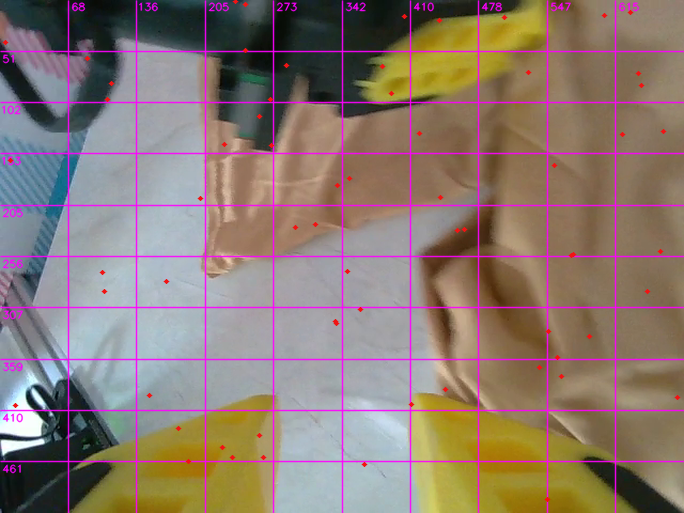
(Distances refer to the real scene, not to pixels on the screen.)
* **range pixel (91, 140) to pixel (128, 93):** 8.0 cm
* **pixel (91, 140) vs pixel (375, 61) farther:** pixel (91, 140)
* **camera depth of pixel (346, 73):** 10.6 cm
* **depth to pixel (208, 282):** 32.3 cm
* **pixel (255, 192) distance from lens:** 30.2 cm
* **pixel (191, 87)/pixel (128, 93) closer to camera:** pixel (191, 87)
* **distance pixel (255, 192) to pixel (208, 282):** 8.0 cm
